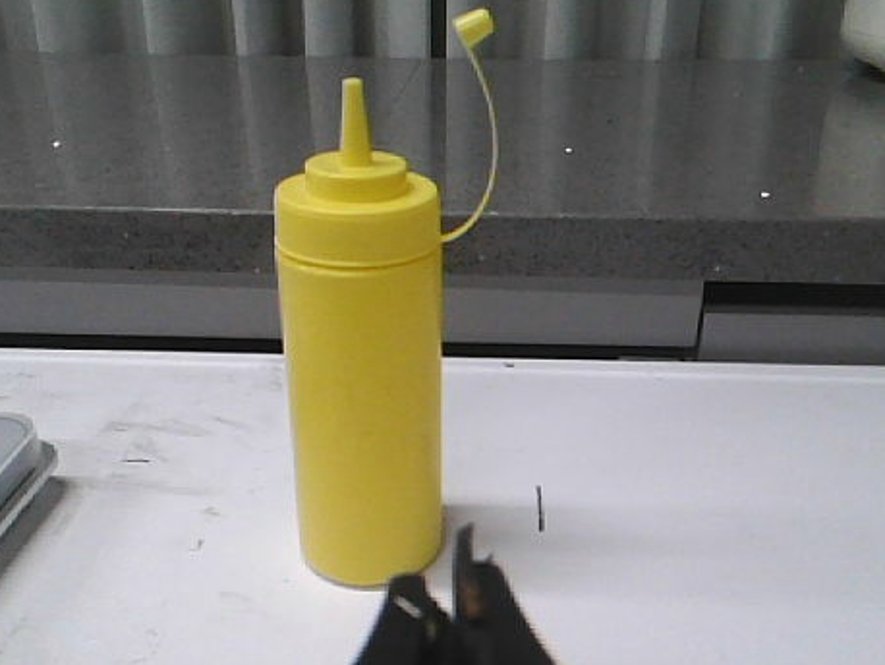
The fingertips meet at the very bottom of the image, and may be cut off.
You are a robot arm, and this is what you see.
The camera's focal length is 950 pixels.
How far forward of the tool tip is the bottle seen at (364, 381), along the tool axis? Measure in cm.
approximately 23.4 cm
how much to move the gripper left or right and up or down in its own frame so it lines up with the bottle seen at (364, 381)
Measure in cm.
left: 3.0 cm and down: 5.3 cm
